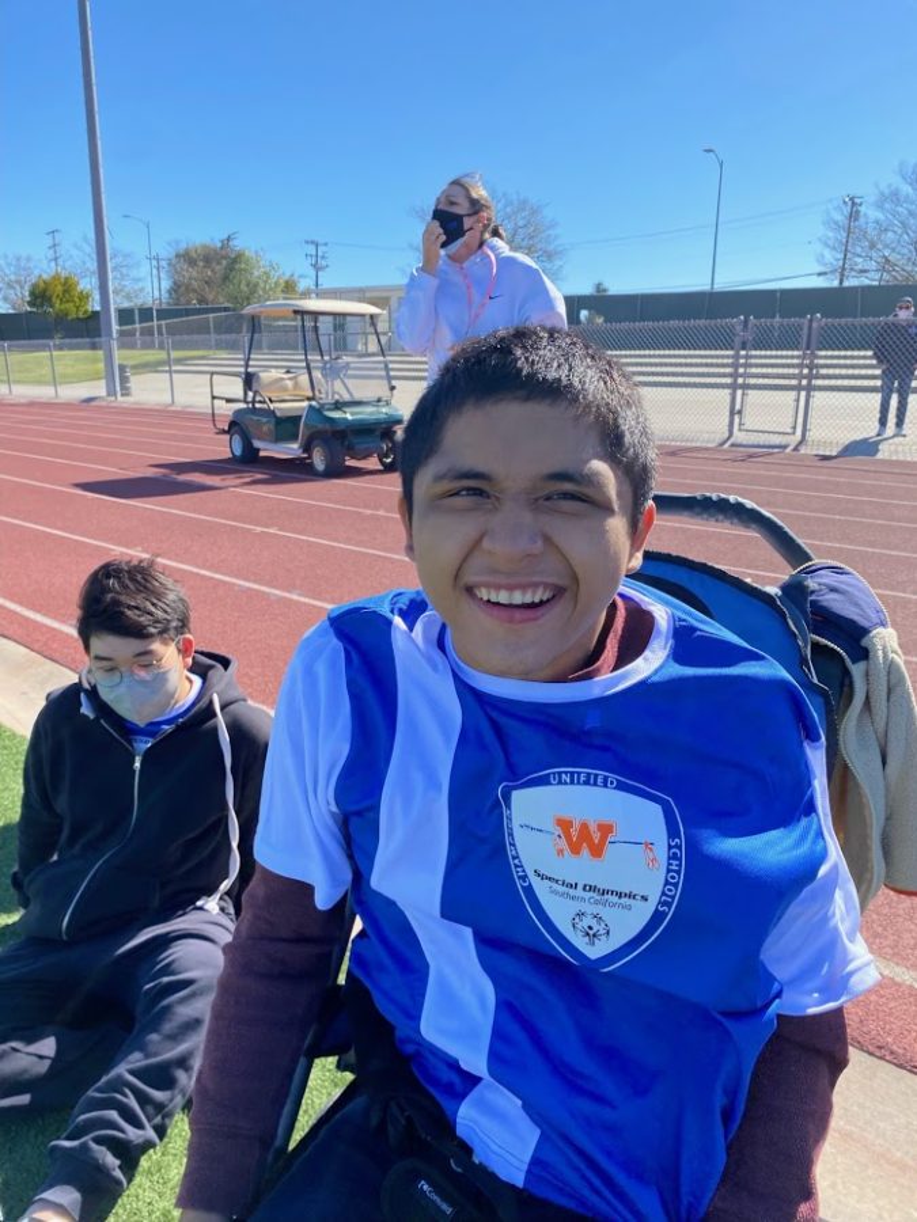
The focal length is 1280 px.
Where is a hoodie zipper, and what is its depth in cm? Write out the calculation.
Position in the image: (127, 834)
Opposite edges: (67, 940), (173, 725)
Size in the image = sqrt((173 - 67)^2 + (940 - 725)^2) = 240 px
Actual size: about 36.3 cm
Depth = focal length * actual size / size in the image = 1280 * 36.3 / 240 = 193.6 cm
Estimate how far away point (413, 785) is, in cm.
139.5
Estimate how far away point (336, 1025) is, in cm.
151.6
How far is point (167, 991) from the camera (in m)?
1.877
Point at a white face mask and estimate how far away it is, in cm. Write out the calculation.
Position in the image: (141, 691)
Opposite edges: (102, 698), (181, 684)
Size in the image = sqrt((181 - 102)^2 + (698 - 684)^2) = 80 px
Actual size: about 12.4 cm
Depth = focal length * actual size / size in the image = 1280 * 12.4 / 80 = 198.4 cm
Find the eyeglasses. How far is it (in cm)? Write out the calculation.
Position in the image: (135, 670)
Opposite edges: (94, 680), (177, 644)
Size in the image = sqrt((177 - 94)^2 + (680 - 644)^2) = 90 px
Actual size: about 14.0 cm
Depth = focal length * actual size / size in the image = 1280 * 14.0 / 90 = 199.1 cm
